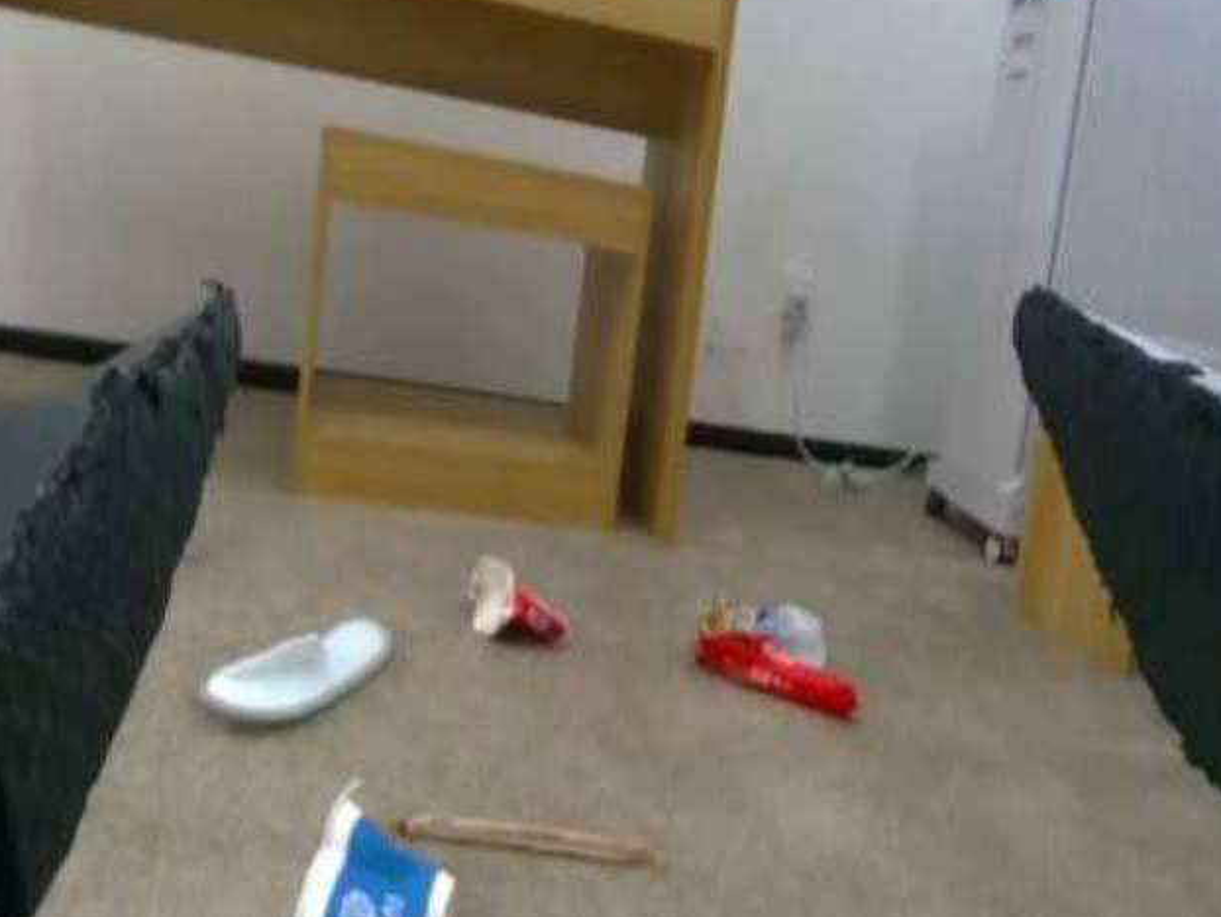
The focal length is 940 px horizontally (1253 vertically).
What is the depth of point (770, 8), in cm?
224.7
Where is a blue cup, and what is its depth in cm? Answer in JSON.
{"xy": [373, 902], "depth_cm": 72.1}
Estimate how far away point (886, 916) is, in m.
0.89
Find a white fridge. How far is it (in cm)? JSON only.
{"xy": [1125, 197], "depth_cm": 182.5}
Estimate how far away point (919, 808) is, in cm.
106.0
